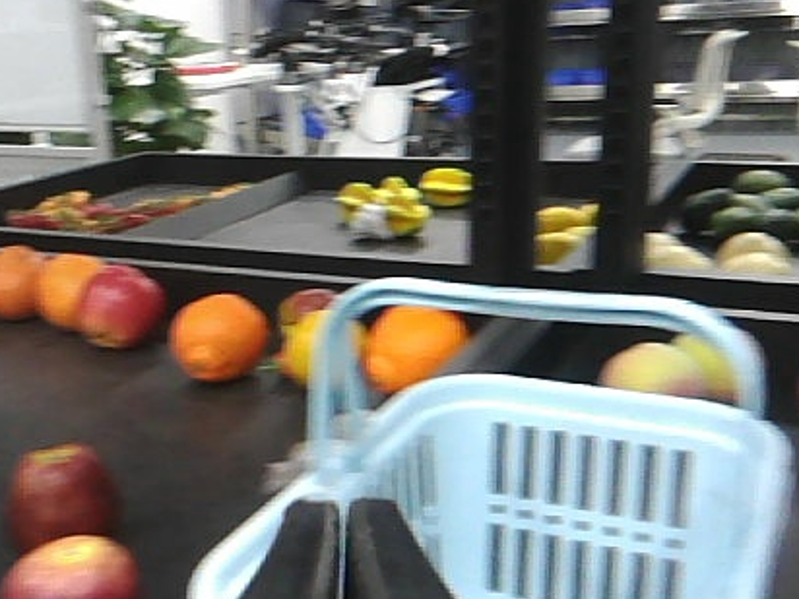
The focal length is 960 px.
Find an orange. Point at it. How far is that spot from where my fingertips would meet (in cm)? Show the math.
Where the fingertips would meet: pixel (341, 569), depth: about 12.0 cm
Orange: pixel (218, 332), depth: about 95.6 cm
Forward = object depth - fingertip depth = 95.6 - 12.0 = 83.6 cm
Right of the fingertips: about -12.2 cm
Down from the fingertips: about -2.8 cm
Total distance = sqrt(forward^2 + right^2 + down^2) = sqrt(83.6^2 + (-12.2)^2 + (-2.8)^2) = 84.5 cm
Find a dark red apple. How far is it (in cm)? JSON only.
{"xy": [70, 594], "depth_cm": 52.8}
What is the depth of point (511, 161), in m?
0.996
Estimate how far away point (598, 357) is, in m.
0.949
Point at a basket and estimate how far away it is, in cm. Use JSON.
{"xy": [602, 524], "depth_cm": 53.4}
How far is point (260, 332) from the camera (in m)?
0.986
